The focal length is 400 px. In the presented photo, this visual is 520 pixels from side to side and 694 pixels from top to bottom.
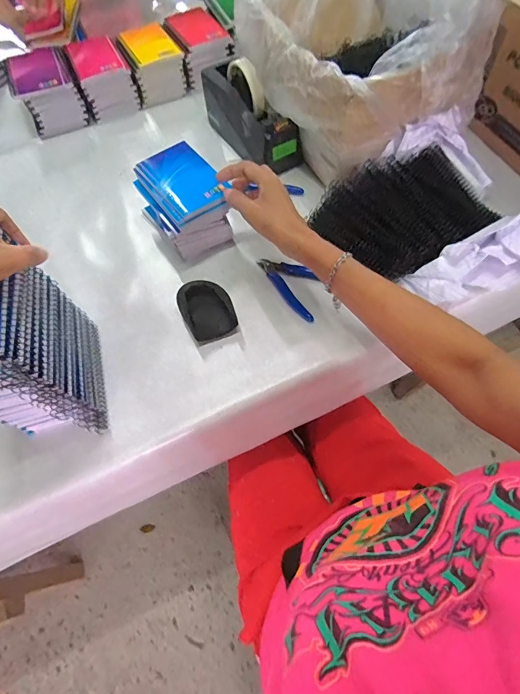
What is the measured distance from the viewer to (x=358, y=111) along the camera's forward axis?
0.50m

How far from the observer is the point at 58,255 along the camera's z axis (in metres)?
0.59

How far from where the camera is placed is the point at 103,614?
102.5cm

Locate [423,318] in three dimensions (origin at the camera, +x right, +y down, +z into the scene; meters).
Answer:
(0.166, -0.029, 0.400)

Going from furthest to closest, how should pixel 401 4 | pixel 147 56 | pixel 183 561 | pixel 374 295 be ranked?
pixel 183 561
pixel 147 56
pixel 401 4
pixel 374 295

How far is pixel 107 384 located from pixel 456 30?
1.996 ft

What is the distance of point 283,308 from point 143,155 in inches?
15.94

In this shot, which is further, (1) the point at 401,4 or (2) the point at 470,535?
(1) the point at 401,4

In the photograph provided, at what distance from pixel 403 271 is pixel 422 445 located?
0.79m

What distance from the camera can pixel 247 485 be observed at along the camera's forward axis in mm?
619

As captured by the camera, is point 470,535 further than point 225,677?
No

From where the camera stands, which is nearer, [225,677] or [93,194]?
[93,194]

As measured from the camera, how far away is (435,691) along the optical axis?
0.551 ft

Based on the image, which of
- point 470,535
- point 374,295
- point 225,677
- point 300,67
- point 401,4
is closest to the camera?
point 470,535

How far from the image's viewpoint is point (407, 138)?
57.1 centimetres

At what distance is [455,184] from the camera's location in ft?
1.90

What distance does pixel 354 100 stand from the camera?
485 mm

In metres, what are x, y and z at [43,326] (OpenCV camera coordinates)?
(-0.211, -0.020, 0.387)

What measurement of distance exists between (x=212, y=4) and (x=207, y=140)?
27.9cm

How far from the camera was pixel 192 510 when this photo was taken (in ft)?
3.73

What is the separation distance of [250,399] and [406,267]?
26.5 cm

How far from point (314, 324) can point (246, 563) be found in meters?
0.34

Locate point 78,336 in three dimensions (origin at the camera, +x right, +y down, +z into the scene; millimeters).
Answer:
(-211, -12, 460)
